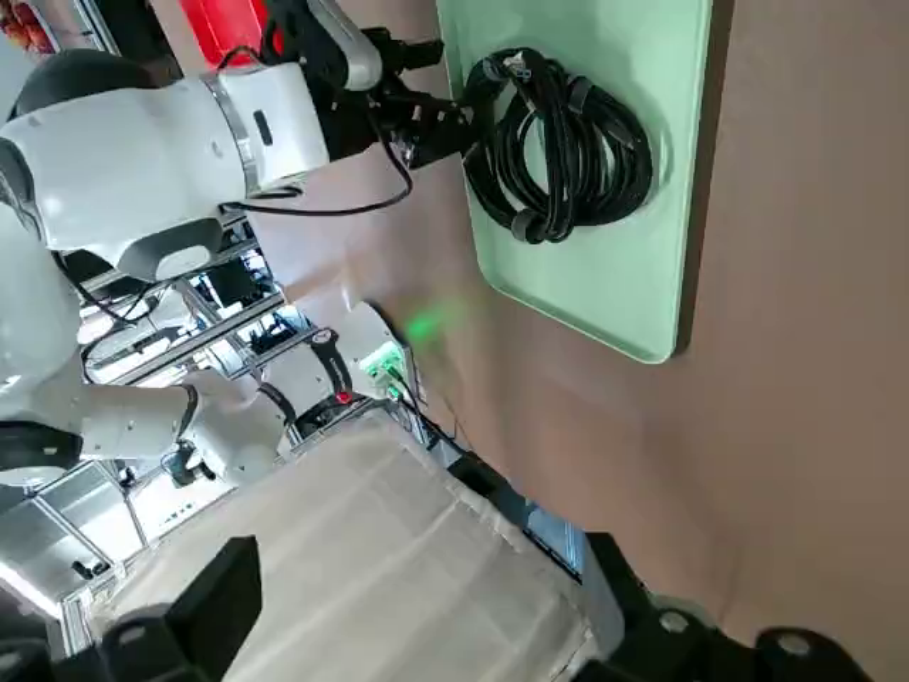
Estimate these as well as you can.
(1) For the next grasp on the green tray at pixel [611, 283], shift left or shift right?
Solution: right
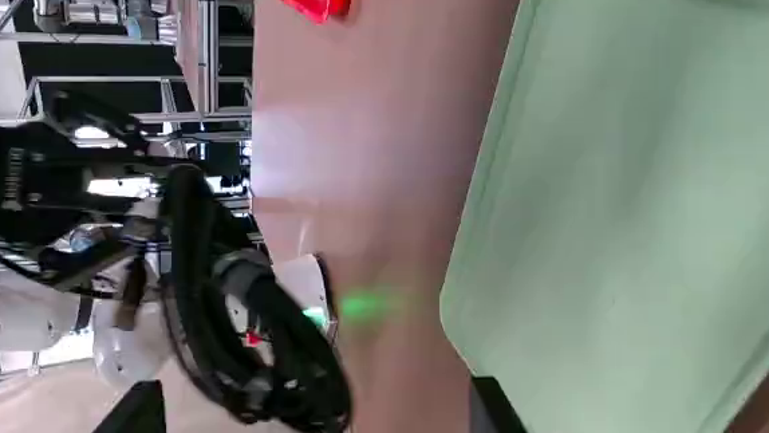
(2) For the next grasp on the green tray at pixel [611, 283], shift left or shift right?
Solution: right
